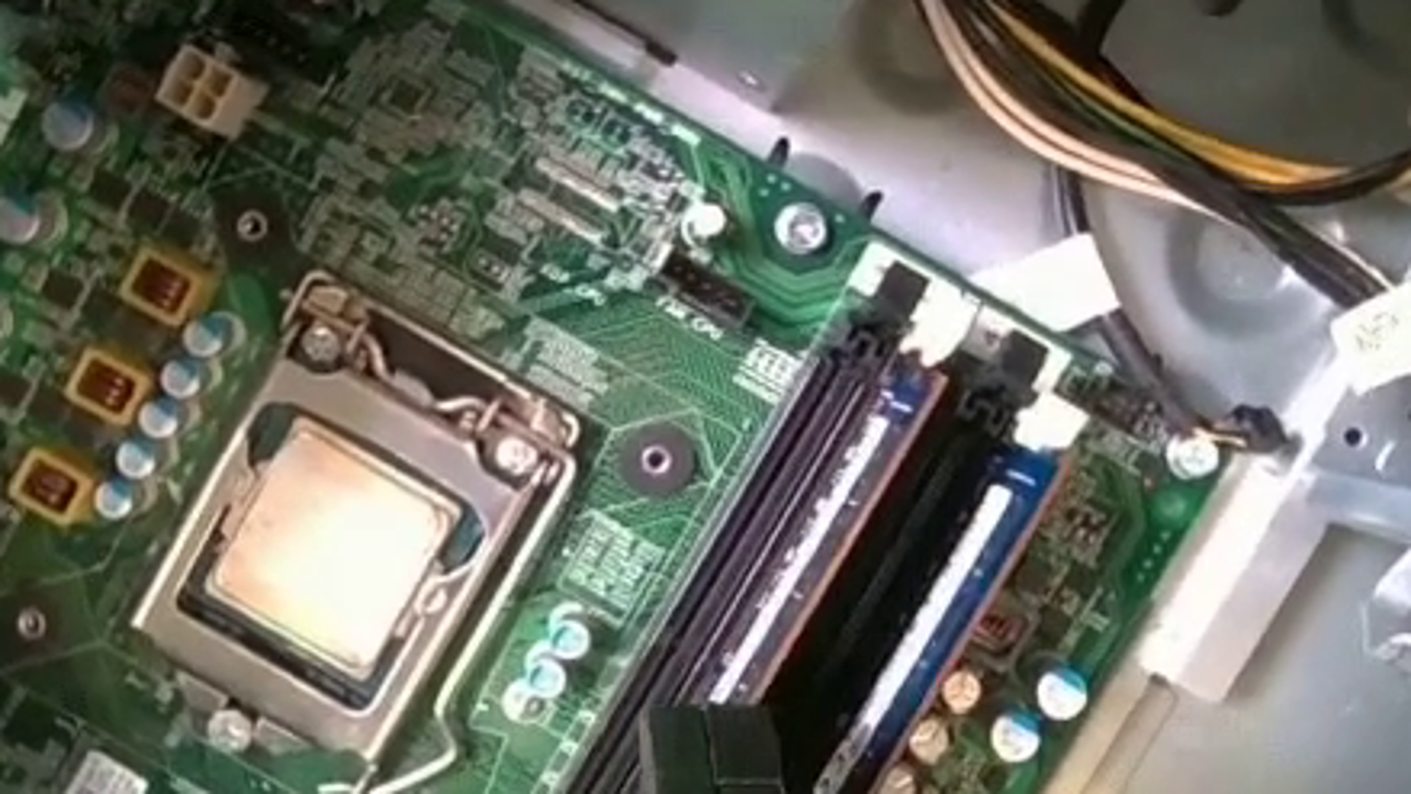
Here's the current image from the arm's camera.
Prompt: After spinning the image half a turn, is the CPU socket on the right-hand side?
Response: Yes

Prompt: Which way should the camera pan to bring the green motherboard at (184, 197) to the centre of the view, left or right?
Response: Left

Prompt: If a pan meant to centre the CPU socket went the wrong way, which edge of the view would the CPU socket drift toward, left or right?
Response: Left

